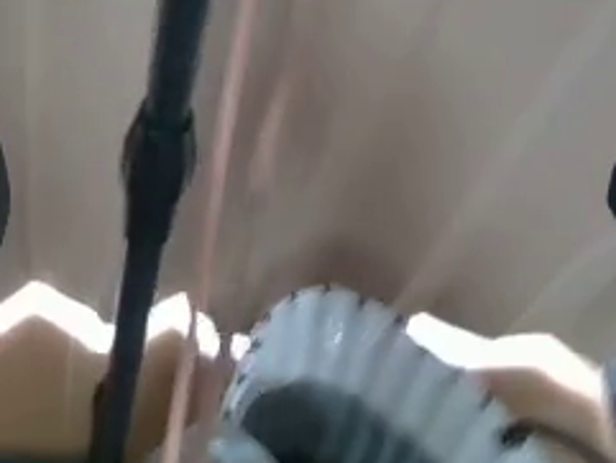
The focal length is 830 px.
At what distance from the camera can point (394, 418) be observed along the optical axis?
847 mm

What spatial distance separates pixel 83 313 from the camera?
1.14m

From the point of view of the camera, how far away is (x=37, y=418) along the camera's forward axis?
107.6cm

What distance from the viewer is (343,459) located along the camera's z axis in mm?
928
